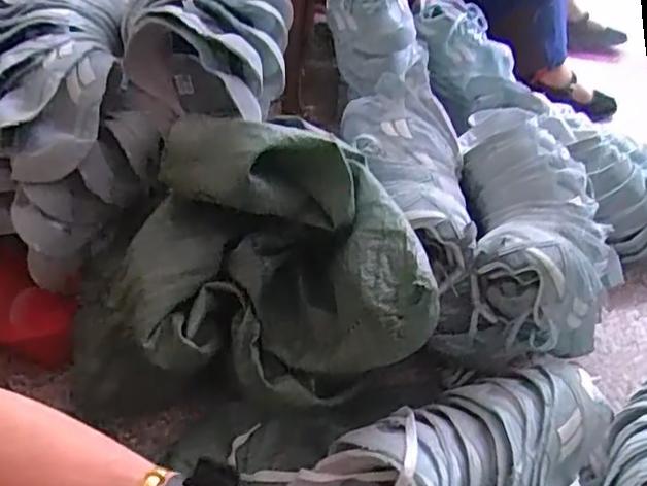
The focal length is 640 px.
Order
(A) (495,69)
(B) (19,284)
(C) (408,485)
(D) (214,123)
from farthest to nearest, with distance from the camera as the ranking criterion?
(A) (495,69) > (B) (19,284) > (D) (214,123) > (C) (408,485)

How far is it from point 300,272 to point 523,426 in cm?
33.4

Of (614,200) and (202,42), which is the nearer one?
(202,42)

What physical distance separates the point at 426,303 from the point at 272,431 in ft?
0.965

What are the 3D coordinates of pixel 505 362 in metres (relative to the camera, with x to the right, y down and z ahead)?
(0.265, 0.175, 0.932)

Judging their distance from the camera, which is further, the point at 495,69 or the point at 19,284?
the point at 495,69

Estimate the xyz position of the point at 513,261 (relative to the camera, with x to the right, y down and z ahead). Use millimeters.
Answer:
(239, 23, 804)

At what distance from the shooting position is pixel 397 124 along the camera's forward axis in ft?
3.309

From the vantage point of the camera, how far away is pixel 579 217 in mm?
875

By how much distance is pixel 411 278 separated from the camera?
2.384 ft

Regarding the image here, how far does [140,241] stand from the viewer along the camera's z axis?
2.819 feet

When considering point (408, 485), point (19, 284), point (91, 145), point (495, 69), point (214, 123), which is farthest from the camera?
point (495, 69)

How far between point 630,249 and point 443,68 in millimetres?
541

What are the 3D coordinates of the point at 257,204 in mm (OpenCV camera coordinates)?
(-83, -48, 796)

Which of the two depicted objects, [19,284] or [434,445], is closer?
[434,445]

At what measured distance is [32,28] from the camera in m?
1.009

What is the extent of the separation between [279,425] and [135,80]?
1.827ft

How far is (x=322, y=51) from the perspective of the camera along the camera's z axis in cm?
157.9

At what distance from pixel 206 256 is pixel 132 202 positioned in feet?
0.658

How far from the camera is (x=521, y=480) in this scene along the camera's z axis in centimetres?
73.4

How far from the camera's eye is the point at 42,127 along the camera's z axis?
92.5 cm

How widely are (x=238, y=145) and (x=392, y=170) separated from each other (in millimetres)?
257

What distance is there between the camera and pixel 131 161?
2.953 ft
